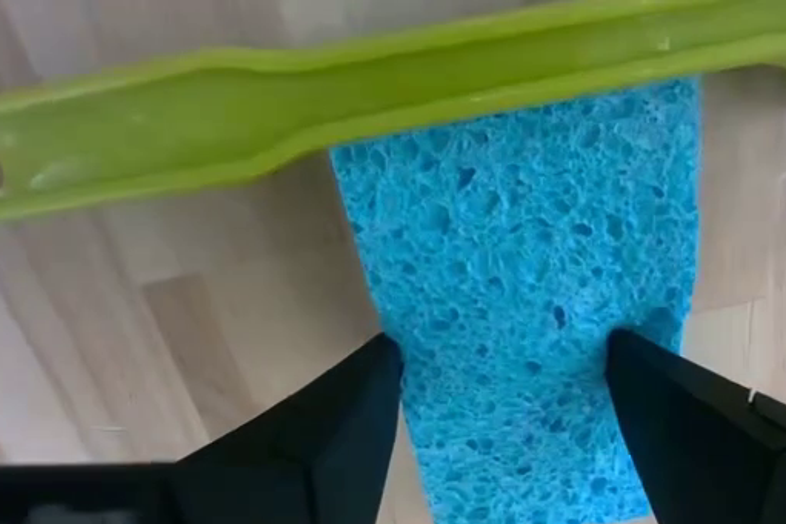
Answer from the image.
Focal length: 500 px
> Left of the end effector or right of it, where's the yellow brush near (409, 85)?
I'm going with left.
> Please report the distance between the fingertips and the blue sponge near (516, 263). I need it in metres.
Distance is 0.025 m.
